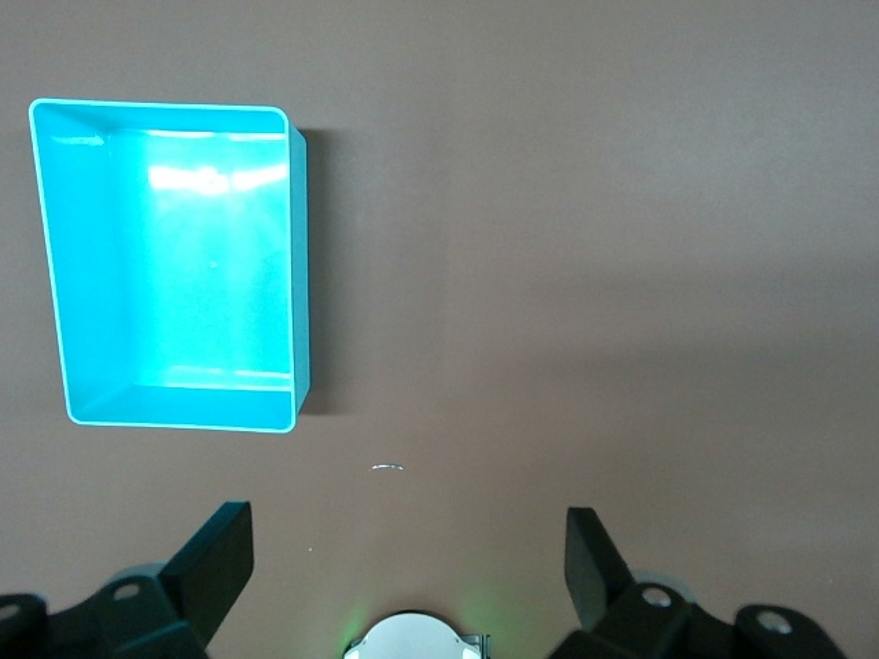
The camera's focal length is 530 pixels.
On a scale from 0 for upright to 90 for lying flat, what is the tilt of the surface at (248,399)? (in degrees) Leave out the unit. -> 6
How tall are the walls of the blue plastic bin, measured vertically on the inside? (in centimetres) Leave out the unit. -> 9.7
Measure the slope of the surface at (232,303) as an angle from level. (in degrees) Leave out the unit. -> 0
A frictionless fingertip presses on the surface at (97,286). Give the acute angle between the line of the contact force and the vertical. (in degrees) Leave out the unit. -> 87
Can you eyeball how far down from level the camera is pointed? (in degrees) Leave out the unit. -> 78
